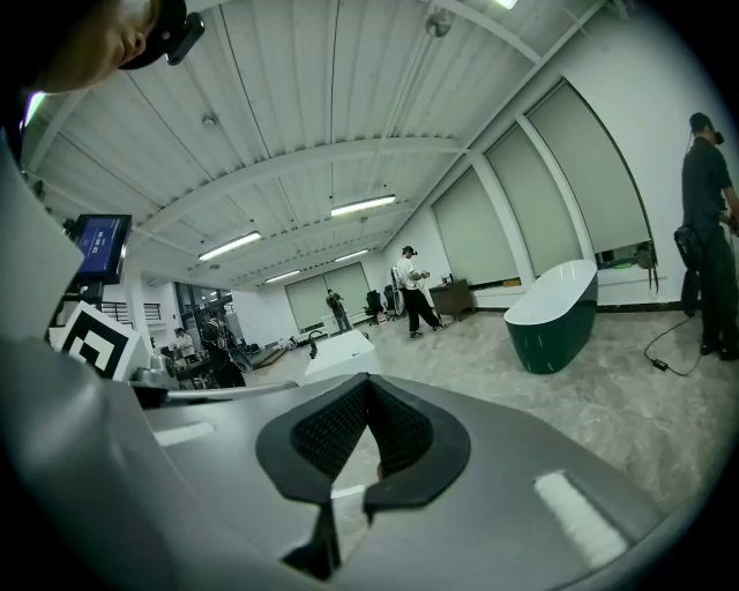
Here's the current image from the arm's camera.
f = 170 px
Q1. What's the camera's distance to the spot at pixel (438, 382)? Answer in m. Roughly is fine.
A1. 1.6

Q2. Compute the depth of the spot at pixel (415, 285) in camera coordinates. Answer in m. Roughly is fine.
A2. 3.0

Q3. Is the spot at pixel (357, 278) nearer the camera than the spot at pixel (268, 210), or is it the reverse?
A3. spot at pixel (268, 210)

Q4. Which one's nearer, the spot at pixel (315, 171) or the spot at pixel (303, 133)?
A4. spot at pixel (303, 133)

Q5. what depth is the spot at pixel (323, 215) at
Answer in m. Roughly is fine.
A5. 3.2

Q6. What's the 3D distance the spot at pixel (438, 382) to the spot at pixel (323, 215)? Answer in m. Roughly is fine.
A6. 3.3

